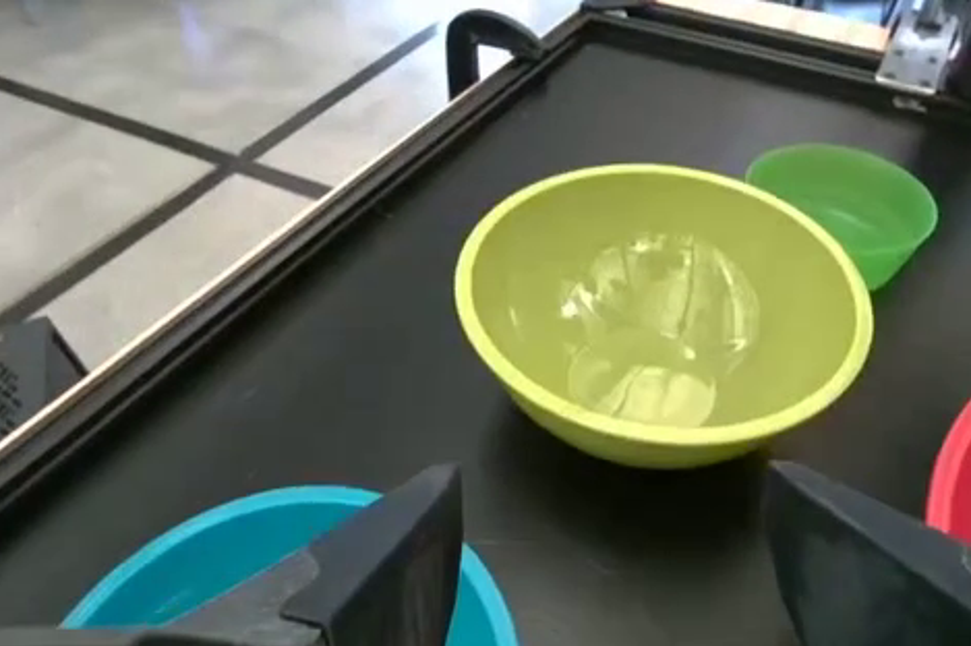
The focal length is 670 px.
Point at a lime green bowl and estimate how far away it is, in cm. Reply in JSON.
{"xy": [665, 311], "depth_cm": 39.5}
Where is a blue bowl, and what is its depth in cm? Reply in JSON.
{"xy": [193, 564], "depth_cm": 24.9}
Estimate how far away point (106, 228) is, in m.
1.807
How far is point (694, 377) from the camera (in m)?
0.381
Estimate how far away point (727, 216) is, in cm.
38.1
